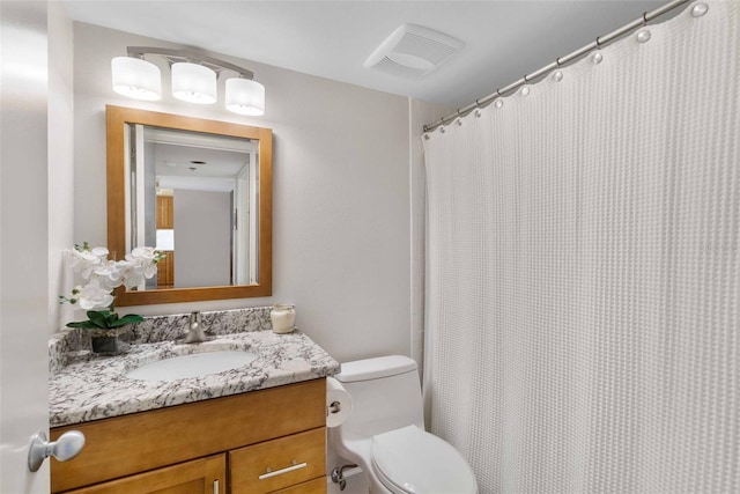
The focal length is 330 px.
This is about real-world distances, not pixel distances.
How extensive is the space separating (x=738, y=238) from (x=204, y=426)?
4.92 ft

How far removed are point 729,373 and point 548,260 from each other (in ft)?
1.84

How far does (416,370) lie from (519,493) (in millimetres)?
640

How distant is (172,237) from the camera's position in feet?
4.66

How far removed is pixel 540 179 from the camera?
1.32 m

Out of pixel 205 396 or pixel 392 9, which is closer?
pixel 205 396

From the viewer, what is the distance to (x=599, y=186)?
44.2 inches

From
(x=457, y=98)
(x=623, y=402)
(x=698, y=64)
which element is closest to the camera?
(x=698, y=64)

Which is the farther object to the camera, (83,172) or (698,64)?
(83,172)

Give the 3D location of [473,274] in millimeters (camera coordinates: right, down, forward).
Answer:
(503, 135, 1605)

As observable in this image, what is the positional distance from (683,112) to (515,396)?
1149mm

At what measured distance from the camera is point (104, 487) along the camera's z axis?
829mm

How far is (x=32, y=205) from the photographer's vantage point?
570 millimetres

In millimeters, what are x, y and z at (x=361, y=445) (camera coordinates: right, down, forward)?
(-40, 914, 1517)

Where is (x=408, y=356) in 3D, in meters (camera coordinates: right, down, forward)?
(0.23, 0.65, 1.96)

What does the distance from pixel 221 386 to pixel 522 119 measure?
1478mm

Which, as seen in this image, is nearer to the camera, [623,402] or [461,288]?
[623,402]

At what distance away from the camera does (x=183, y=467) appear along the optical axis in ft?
2.97

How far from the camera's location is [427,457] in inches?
54.5

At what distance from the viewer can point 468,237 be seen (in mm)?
1632

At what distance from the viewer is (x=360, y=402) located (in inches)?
61.6

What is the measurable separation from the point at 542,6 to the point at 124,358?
1945mm

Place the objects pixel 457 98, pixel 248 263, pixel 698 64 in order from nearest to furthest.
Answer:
1. pixel 698 64
2. pixel 248 263
3. pixel 457 98
